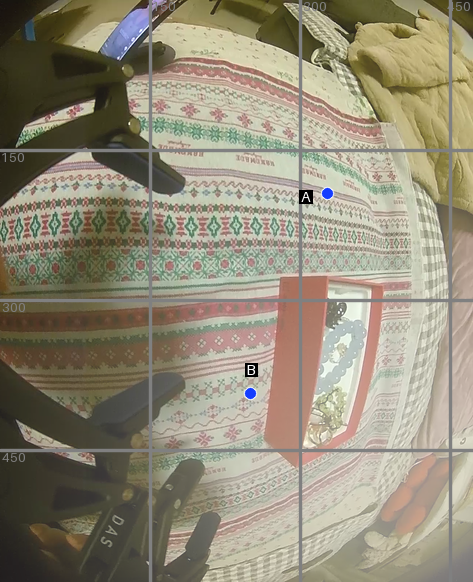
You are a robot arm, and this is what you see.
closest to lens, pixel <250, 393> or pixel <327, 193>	pixel <250, 393>
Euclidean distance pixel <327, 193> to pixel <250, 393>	22.6 centimetres
